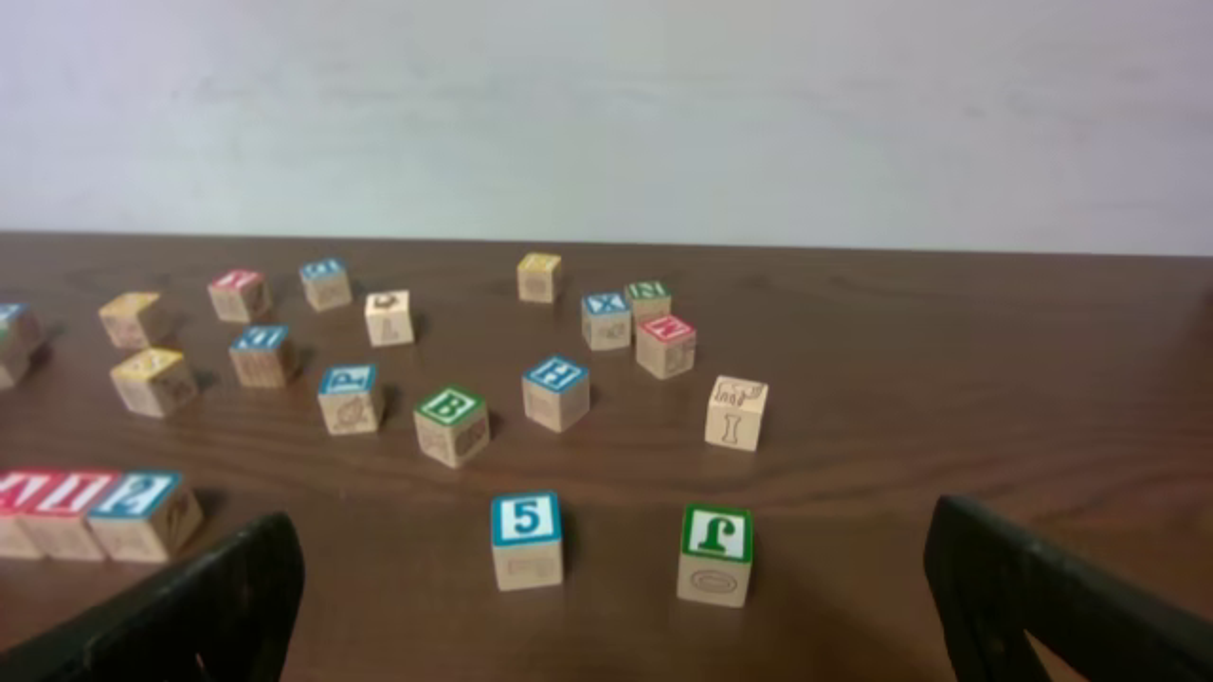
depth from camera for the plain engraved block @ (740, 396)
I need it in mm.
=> 350 mm
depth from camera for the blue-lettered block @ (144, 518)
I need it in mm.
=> 275 mm
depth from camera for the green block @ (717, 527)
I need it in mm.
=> 271 mm
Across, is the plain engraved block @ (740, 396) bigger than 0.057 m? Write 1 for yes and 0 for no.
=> 0
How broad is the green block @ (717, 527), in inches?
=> 1.2 in
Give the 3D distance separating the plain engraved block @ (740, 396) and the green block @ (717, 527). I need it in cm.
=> 9.8 cm
